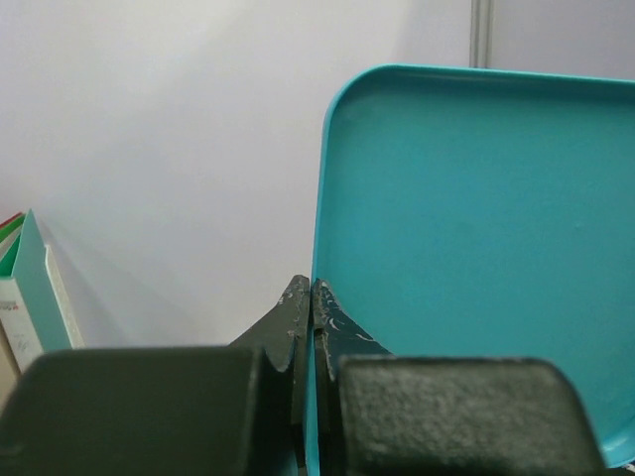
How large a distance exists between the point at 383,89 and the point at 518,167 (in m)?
0.064

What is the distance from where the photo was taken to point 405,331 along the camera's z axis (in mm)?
164

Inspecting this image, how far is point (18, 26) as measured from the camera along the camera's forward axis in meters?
0.415

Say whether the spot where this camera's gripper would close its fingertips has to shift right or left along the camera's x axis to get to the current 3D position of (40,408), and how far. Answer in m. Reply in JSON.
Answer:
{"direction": "left", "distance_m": 0.020}

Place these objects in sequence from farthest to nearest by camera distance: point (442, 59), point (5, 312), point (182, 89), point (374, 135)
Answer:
point (442, 59), point (182, 89), point (5, 312), point (374, 135)

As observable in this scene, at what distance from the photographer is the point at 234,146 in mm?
570

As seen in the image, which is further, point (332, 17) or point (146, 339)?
point (332, 17)

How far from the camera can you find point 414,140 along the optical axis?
5.84 inches

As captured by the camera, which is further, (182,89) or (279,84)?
(279,84)

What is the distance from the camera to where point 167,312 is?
1.901 ft

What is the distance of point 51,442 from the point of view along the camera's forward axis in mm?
29

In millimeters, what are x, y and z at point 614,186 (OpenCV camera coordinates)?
(124, -23, 160)

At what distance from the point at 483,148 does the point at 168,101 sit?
18.46 inches

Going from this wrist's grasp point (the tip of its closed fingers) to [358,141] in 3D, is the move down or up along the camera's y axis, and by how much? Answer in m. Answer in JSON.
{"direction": "up", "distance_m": 0.057}

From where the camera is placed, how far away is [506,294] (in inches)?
6.59

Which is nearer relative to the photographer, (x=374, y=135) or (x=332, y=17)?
(x=374, y=135)

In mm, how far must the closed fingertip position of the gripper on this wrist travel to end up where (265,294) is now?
528

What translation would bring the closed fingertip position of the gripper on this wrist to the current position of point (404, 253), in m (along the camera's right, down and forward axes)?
(0.037, -0.014, 0.010)

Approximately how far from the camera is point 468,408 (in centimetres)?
3.1

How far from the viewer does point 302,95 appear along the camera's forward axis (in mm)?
609

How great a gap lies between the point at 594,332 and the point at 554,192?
0.230 feet

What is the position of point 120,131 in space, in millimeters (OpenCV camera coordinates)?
(-252, -140, 487)

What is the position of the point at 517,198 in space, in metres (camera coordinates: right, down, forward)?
(0.082, -0.018, 0.159)

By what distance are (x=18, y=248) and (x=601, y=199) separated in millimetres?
407

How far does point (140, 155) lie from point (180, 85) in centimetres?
10.7

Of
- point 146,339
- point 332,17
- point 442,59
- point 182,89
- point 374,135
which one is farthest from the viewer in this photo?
point 442,59
